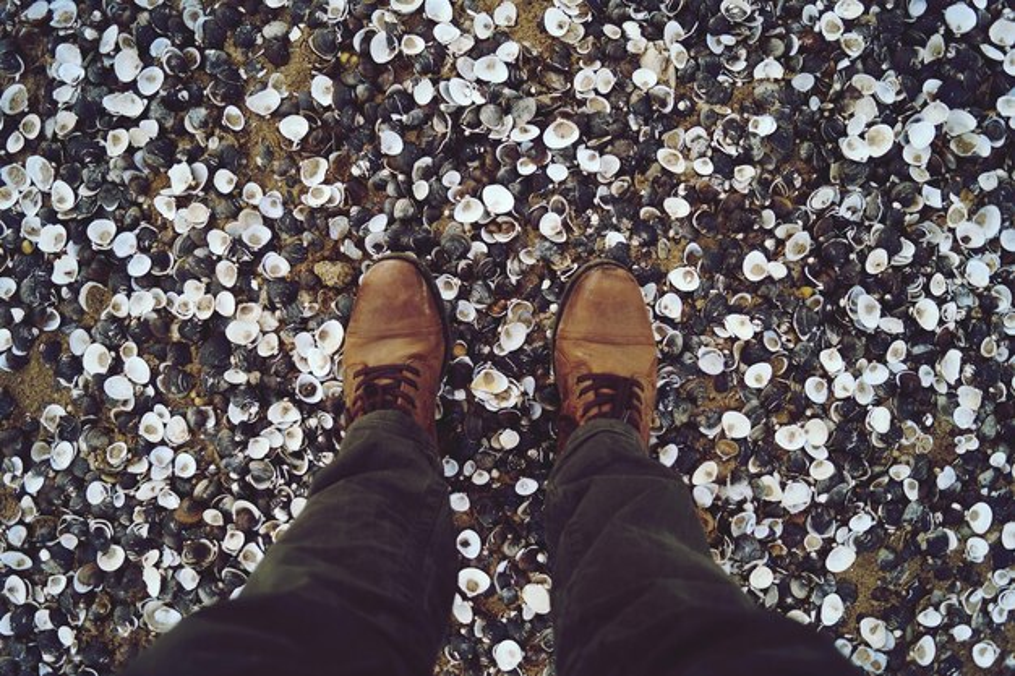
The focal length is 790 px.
Prompt: Ignore everything else; how wide is the brown leather boot at (603, 350)?
A) 0.102m B) 0.052m C) 0.027m D) 0.013m
Response: A)

